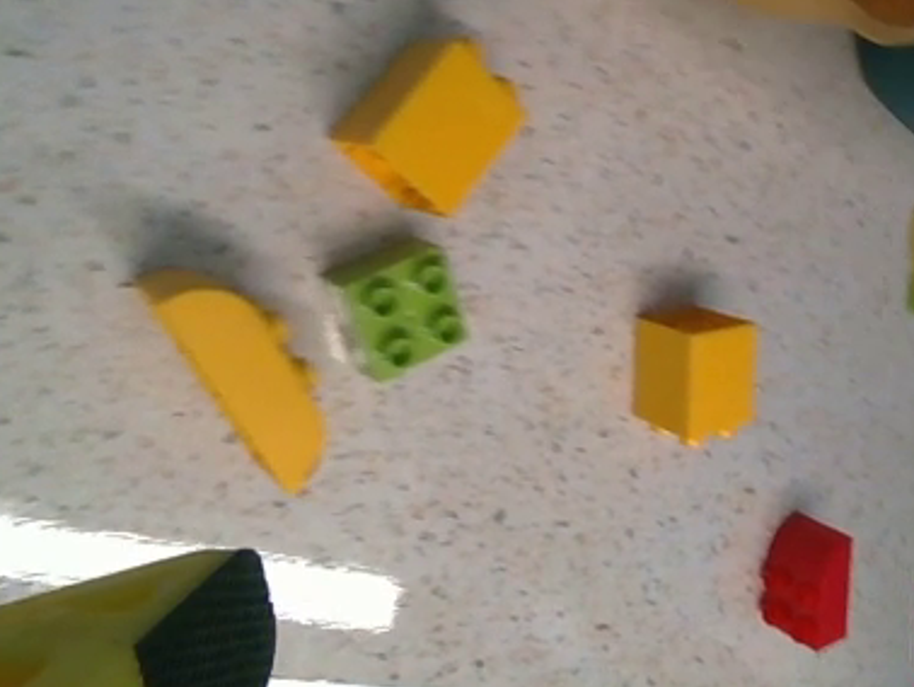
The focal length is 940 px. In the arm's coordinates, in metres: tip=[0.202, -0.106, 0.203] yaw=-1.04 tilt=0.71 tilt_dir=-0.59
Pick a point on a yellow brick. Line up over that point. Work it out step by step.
Yellow brick: at (441, 117)
Where the gripper would land: (175, 299)
Gap right in the image ≈ 0.072 m
Gap up in the image ≈ 0.041 m
Image right, in the arm's axes = (cos(yaw), sin(yaw)) = (cos(-1.04), sin(-1.04)) = (0.506, -0.862)
Image up, in the arm's axes = (-sin(yaw), cos(yaw)) = (0.862, 0.506)
Move = gap right * image right + gap up * image up = 0.072 * (0.506, -0.862) + 0.041 * (0.862, 0.506) = (0.072, -0.041) m
Target = tip + move = (0.202, -0.106) + (0.072, -0.041) = (0.274, -0.147) m
Length of the move = sqrt(0.072^2 + (-0.041)^2) = 0.083 m
Already lined up (within 0.02 m)? 0.083 >= 0.02, so no
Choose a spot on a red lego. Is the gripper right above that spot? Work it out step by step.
Red lego: at (806, 601)
Where the gripper would land: (175, 299)
Gap right in the image ≈ 0.238 m
Gap up in the image ≈ -0.163 m
Image right, in the arm's axes = (cos(yaw), sin(yaw)) = (cos(-1.04), sin(-1.04)) = (0.506, -0.862)
Image up, in the arm's axes = (-sin(yaw), cos(yaw)) = (0.862, 0.506)
Move = gap right * image right + gap up * image up = 0.238 * (0.506, -0.862) + (-0.163) * (0.862, 0.506) = (-0.020, -0.288) m
Target = tip + move = (0.202, -0.106) + (-0.020, -0.288) = (0.182, -0.394) m
Length of the move = sqrt((-0.020)^2 + (-0.288)^2) = 0.289 m
Lined up (within 0.02 m)? 0.289 >= 0.02, so no
